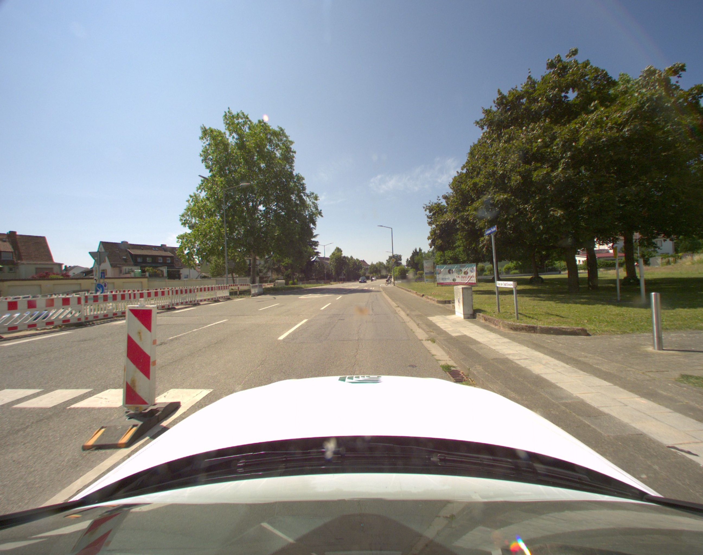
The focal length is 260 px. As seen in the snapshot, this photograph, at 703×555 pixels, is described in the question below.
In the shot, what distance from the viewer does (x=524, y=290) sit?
56.0ft

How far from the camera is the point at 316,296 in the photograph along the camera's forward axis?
21629mm

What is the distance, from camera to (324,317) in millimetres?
9958

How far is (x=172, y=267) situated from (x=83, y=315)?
65808 millimetres

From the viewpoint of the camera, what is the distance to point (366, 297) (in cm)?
1998

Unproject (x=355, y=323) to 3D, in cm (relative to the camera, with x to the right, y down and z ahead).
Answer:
(-2, 154, 865)

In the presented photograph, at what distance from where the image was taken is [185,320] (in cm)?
984

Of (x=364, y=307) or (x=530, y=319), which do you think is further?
(x=364, y=307)

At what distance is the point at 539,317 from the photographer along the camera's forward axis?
6797mm

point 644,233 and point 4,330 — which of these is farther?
point 644,233

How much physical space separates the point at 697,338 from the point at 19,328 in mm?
16195

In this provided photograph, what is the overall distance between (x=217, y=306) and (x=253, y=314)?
17.1 ft

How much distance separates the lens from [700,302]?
7990 millimetres

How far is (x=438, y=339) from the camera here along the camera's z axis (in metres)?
6.06

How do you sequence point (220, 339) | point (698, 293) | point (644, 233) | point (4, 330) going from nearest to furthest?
point (220, 339) < point (4, 330) < point (698, 293) < point (644, 233)

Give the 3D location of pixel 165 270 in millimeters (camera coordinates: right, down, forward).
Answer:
(-42998, -1196, 59100)

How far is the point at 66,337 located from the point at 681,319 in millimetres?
15354

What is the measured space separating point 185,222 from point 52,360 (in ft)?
99.1

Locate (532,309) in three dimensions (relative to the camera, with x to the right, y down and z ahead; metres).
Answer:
(5.36, 0.99, 7.99)

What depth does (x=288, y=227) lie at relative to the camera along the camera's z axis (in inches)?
1119

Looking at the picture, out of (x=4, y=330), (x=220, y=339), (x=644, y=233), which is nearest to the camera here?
(x=220, y=339)

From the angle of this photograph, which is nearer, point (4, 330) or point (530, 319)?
point (530, 319)

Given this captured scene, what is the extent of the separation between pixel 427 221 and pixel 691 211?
36.6 feet
